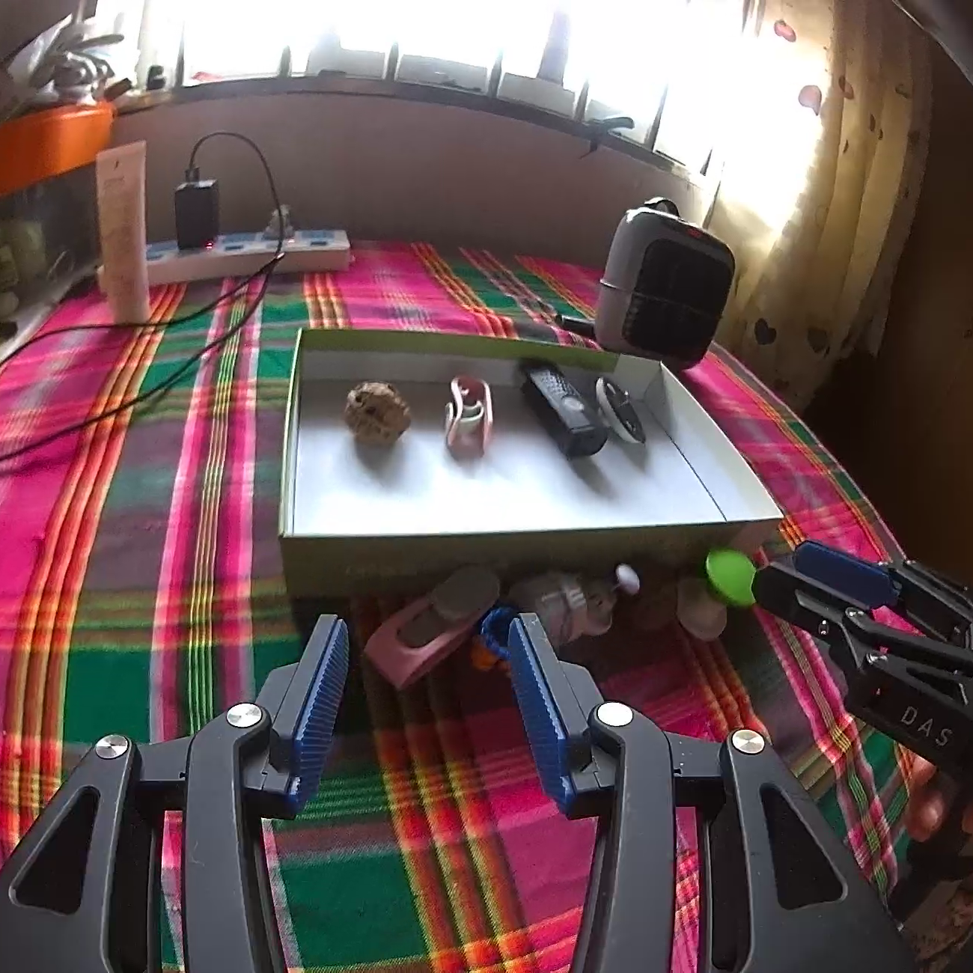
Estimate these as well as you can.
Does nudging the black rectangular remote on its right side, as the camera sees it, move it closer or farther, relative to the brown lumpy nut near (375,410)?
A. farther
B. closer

B

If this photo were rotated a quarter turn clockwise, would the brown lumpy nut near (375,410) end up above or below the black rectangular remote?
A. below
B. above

B

